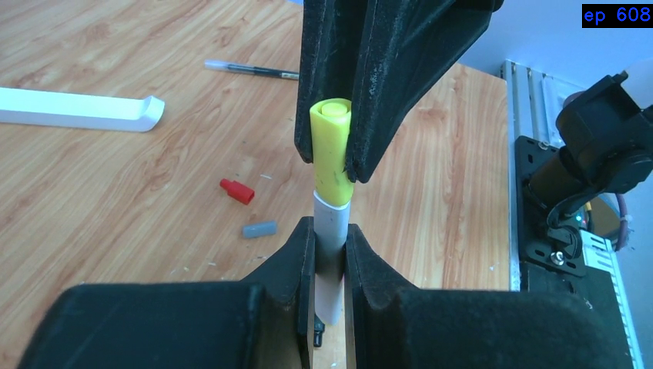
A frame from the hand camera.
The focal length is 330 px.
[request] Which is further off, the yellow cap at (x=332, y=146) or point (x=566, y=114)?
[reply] point (x=566, y=114)
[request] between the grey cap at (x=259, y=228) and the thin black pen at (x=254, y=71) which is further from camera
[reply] thin black pen
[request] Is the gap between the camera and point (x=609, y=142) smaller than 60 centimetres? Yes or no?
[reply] yes
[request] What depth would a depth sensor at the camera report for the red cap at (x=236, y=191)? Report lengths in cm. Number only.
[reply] 31.9
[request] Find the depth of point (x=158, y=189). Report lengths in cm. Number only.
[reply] 31.5
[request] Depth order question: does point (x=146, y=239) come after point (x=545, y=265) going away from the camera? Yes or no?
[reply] no
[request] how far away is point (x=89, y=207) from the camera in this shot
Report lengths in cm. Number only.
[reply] 29.1
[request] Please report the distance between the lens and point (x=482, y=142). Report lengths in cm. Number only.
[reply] 44.9
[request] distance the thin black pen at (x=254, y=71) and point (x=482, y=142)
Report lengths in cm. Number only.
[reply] 32.0
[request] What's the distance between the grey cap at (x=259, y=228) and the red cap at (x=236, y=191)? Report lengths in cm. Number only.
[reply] 4.5
